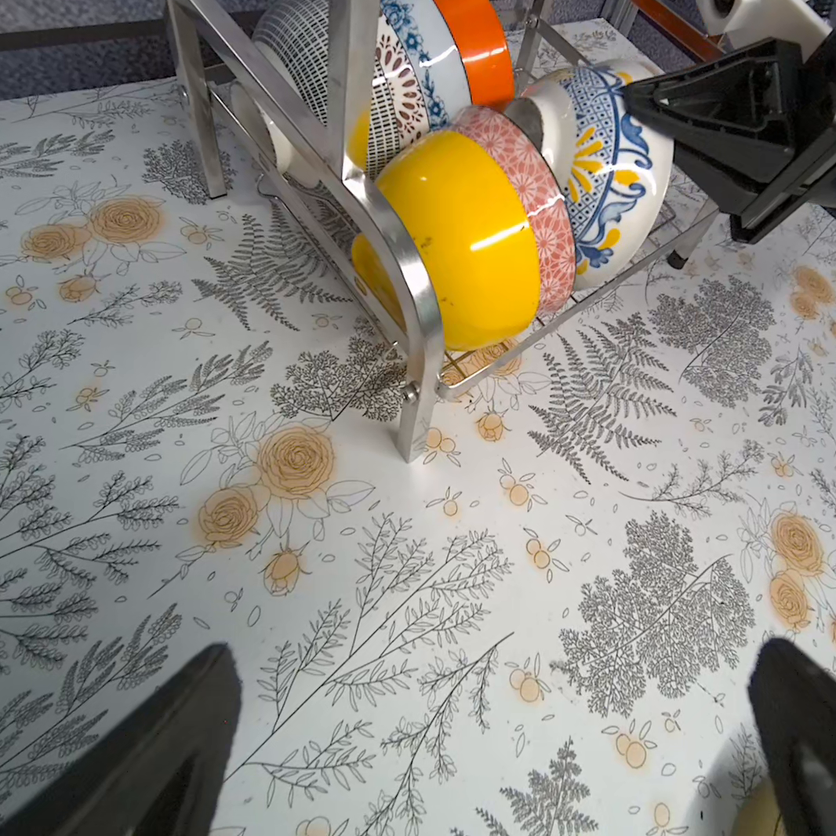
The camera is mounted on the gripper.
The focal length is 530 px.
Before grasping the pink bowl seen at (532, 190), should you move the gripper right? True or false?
true
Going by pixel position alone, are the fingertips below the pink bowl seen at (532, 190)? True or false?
true
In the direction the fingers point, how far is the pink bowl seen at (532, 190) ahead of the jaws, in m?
0.200
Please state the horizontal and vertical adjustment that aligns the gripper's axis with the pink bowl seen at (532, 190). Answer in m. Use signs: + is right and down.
(0.021, -0.043)
